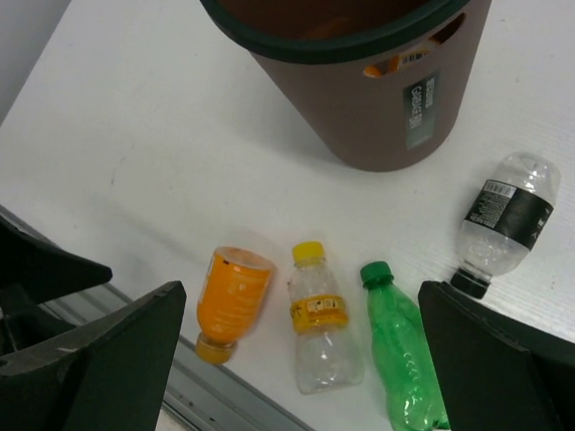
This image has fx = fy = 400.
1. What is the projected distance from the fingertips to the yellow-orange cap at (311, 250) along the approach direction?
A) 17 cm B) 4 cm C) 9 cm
A)
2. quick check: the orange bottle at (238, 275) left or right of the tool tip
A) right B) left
B)
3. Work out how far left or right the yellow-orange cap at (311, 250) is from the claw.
1 cm to the right
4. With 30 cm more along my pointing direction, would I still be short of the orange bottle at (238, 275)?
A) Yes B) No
B)
